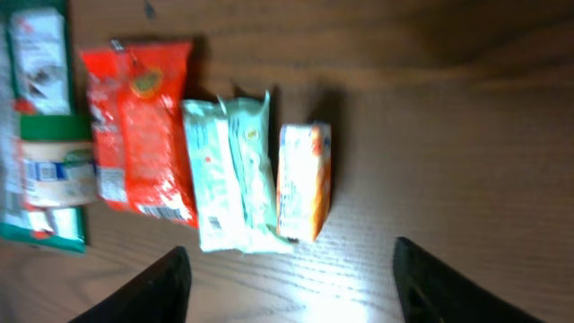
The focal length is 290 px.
how much do we shift the wrist sideways to center the fingers on the red snack bag at <142, 149> My estimate is 12.1 centimetres left.
How far is the red snack bag at <142, 149> beyond where the jaws currently end, along the gripper axis? 15.4 centimetres ahead.
What lateral offset do the fingertips have to make up to be aligned with the barcode at <164, 212>? 10.6 centimetres left, roughly.
how far do the fingers have to go forward to get to the barcode at <164, 212> Around 14.0 centimetres to go.
